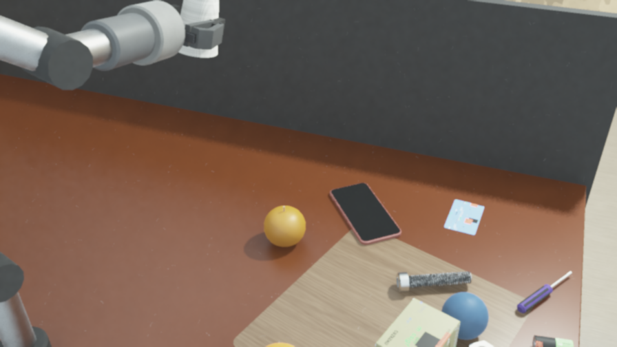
### So how far away from us is the bolt at (431, 279) in this picture? In cm, please.
About 99.5 centimeters.

### So how far away from us is the card at (464, 217) in this picture? In cm, please.
About 115.0 centimeters.

### So how far away from us is the ball at (467, 314) in this picture? In cm, please.
About 88.8 centimeters.

